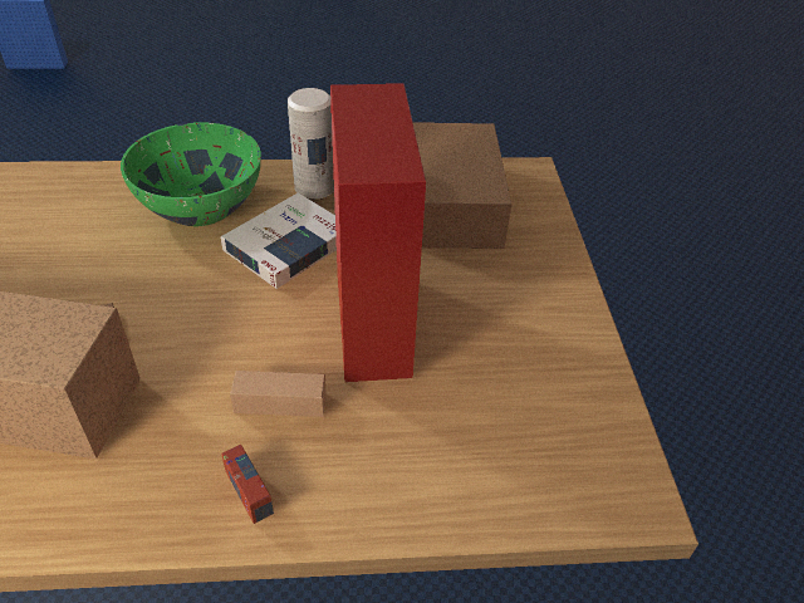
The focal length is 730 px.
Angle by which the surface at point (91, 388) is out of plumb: 0 deg
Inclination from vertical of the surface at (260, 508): 1 deg
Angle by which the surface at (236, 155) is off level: 63 deg
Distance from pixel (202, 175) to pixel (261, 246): 18.3 cm
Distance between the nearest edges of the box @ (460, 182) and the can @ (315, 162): 9.8 cm
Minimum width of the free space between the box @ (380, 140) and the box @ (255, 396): 2.2 cm
